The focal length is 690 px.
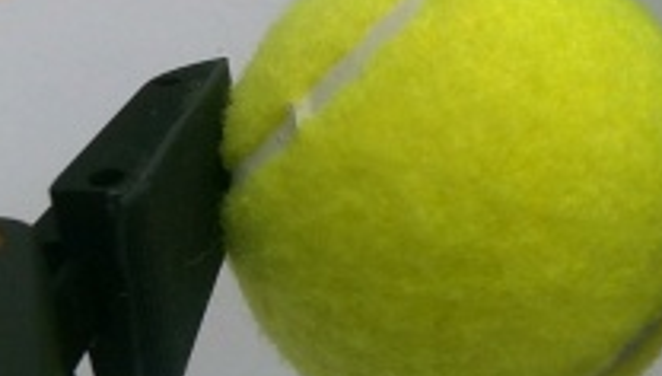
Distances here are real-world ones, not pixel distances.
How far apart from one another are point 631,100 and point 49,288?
6.8cm

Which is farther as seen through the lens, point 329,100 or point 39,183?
point 39,183

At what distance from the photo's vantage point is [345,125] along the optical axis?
82 millimetres

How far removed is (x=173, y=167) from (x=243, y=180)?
11 millimetres

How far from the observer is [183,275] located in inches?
3.58

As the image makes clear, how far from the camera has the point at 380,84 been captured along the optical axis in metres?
0.080

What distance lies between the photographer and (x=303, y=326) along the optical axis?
0.301ft

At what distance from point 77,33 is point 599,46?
0.326 m

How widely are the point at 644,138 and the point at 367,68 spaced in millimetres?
34

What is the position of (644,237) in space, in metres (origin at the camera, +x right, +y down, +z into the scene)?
(0.038, 0.006, 0.080)

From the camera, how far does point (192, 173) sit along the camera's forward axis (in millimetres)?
93

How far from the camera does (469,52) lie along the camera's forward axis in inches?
3.07

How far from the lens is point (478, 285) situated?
0.259 feet

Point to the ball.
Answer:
[472, 183]

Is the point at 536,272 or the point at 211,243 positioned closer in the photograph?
the point at 536,272

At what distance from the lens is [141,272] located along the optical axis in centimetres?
8.1

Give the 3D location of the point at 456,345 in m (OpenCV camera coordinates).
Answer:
(0.015, 0.019, 0.082)
